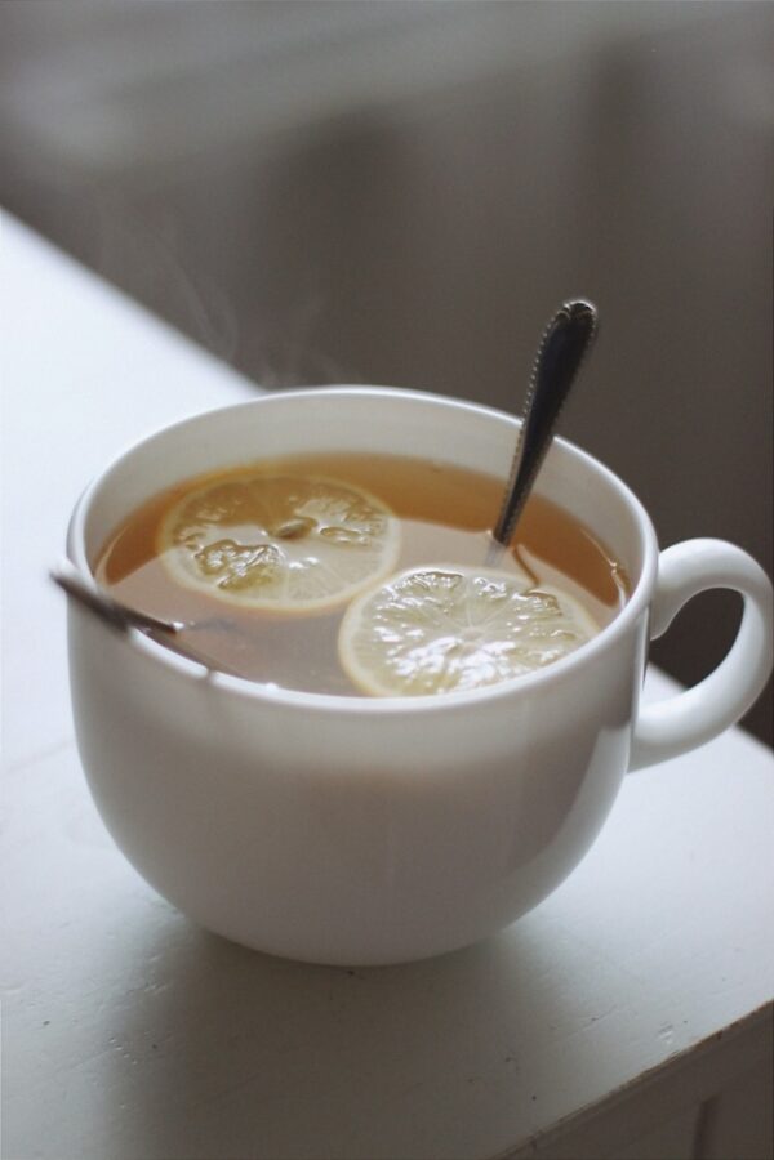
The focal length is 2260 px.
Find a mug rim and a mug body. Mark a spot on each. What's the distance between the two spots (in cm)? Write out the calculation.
Mug rim: pixel (346, 699), depth ~ 39.3 cm
Mug body: pixel (357, 764), depth ~ 39.4 cm
Difference in the image plane ~ 1.2 cm
Depth difference = 39.4 - 39.3 = 0.1 cm
Total distance = sqrt(difference in the image plane**2 + depth difference**2) = sqrt(1.2**2 + 0.1**2) = 1.2 cm
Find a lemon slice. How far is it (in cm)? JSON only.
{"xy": [457, 632], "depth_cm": 44.1}
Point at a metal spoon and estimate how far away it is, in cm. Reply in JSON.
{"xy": [543, 406], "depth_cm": 46.0}
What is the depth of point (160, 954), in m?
0.454
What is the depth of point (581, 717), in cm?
40.7
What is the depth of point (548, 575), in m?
0.465
